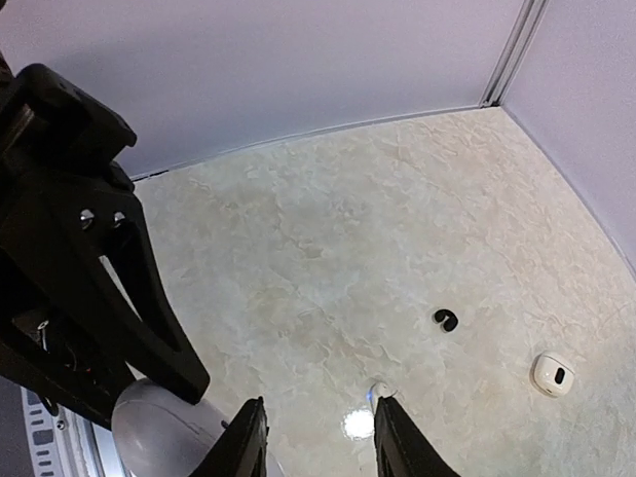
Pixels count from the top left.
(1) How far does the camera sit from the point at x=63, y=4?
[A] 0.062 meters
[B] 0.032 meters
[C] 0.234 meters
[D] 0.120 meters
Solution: C
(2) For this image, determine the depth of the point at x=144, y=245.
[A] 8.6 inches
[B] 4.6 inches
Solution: B
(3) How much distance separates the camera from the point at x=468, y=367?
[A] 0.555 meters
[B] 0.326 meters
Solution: B
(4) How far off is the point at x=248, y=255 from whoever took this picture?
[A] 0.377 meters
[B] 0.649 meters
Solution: A
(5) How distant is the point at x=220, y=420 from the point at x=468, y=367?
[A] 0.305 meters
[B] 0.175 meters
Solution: A
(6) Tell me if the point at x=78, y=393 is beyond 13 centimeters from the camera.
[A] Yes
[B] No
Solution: B
